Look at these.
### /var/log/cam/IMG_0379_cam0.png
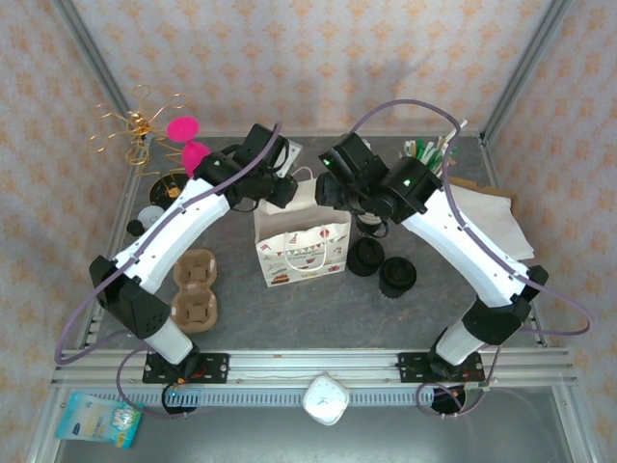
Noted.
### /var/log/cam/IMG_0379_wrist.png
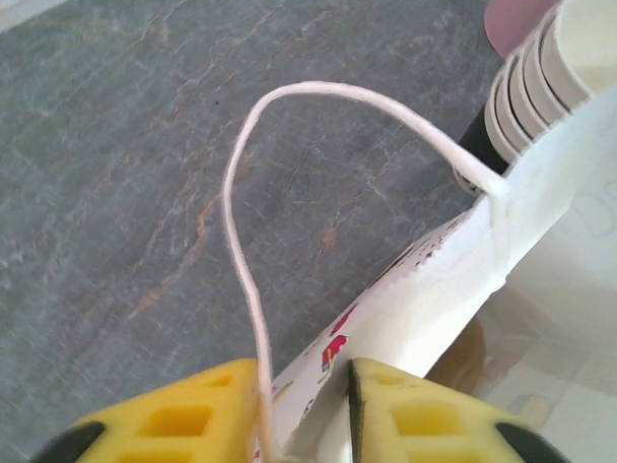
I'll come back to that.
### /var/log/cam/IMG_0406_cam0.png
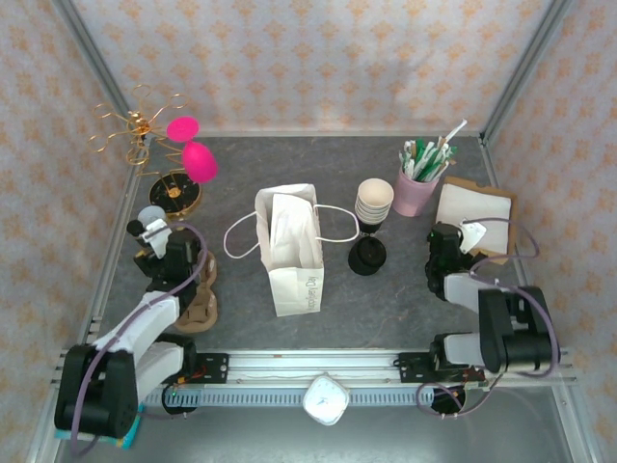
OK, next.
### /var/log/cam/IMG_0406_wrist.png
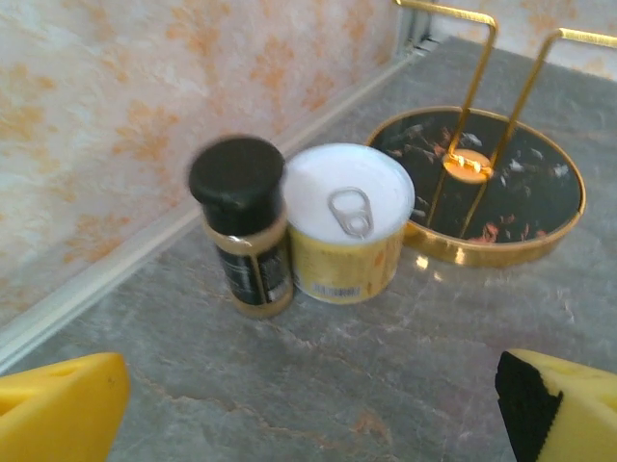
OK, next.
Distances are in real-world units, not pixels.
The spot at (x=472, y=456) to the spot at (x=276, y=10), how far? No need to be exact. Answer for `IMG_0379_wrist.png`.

The actual distance between the spot at (x=472, y=456) and the spot at (x=276, y=10) is close to 43 centimetres.

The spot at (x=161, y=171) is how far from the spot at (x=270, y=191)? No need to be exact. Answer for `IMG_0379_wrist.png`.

The spot at (x=270, y=191) and the spot at (x=161, y=171) sit about 10 centimetres from each other.

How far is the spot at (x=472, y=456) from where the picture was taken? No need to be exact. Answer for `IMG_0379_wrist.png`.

The camera's distance to the spot at (x=472, y=456) comes out to 6 centimetres.

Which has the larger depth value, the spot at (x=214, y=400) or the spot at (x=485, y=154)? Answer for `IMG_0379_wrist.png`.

Given the spot at (x=214, y=400) and the spot at (x=485, y=154), the farther one from the lens is the spot at (x=485, y=154).

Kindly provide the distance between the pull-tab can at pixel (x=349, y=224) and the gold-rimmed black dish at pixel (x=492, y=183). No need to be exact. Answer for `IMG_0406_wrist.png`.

A string stretched from the pull-tab can at pixel (x=349, y=224) to the gold-rimmed black dish at pixel (x=492, y=183) would measure 13 centimetres.

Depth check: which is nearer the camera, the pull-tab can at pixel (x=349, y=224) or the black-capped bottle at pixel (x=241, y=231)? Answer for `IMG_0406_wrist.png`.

Weighing the pull-tab can at pixel (x=349, y=224) against the black-capped bottle at pixel (x=241, y=231) for camera distance, the nearer is the black-capped bottle.

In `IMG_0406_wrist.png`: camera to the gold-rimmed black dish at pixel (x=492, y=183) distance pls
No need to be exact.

The camera's distance to the gold-rimmed black dish at pixel (x=492, y=183) comes out to 26 centimetres.

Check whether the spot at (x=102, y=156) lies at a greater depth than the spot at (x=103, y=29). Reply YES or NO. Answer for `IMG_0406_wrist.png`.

YES

